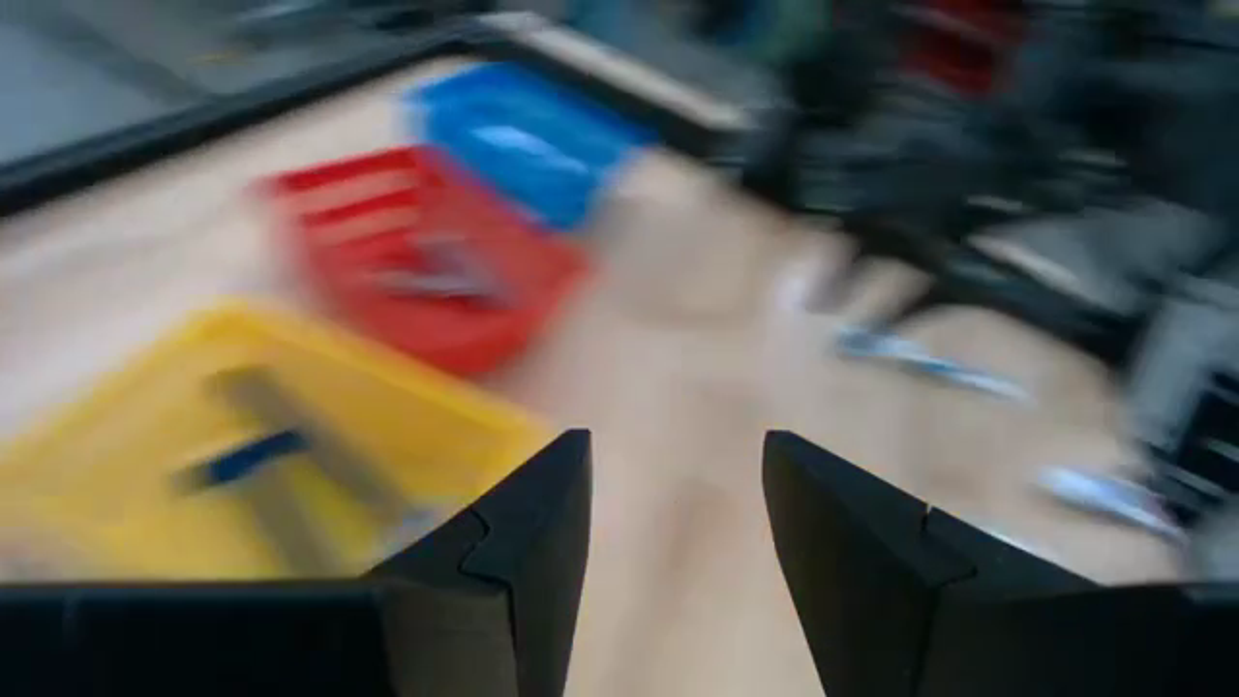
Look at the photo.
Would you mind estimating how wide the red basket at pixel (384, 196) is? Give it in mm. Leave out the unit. 160
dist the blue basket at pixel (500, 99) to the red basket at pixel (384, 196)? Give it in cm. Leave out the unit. 18.3
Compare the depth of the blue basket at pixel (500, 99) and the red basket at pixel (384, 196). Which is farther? blue basket
